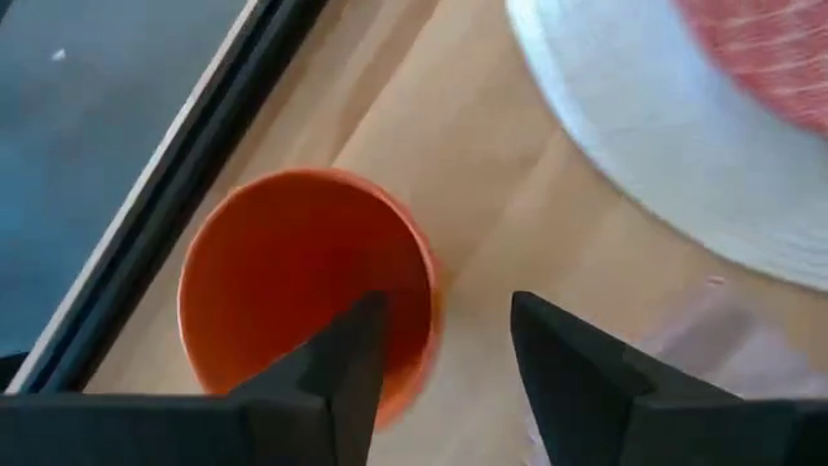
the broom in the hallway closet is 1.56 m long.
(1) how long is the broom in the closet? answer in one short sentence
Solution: the broom is 1.56 m long.
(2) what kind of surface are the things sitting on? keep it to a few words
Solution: a light brown, wood-look surface
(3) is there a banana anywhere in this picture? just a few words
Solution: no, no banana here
(4) Based on this wrist cam shot, is the point near (155, 209) left of where the TCP is now? Yes or no?
Solution: Yes.
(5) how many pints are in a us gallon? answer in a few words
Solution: eight pints
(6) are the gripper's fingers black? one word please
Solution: yes
